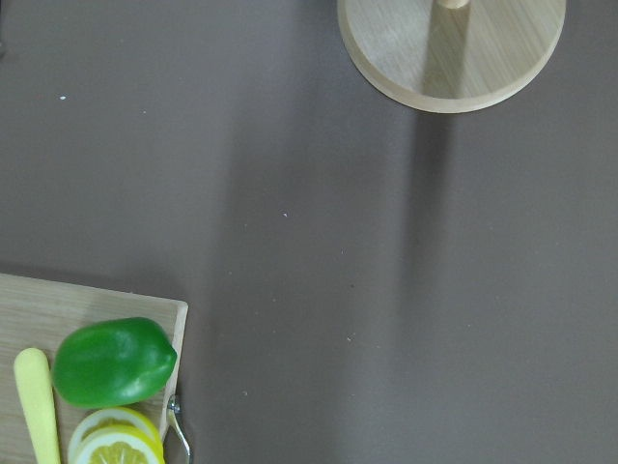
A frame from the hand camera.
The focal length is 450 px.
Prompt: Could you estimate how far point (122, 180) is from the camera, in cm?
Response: 31.2 cm

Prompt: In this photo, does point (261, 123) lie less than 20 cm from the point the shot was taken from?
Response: No

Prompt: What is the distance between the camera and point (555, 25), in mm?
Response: 289 mm

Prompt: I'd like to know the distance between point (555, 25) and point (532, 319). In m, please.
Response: 0.191 m

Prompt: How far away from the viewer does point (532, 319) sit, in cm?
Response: 28.5 cm

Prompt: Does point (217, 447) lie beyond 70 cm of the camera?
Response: No

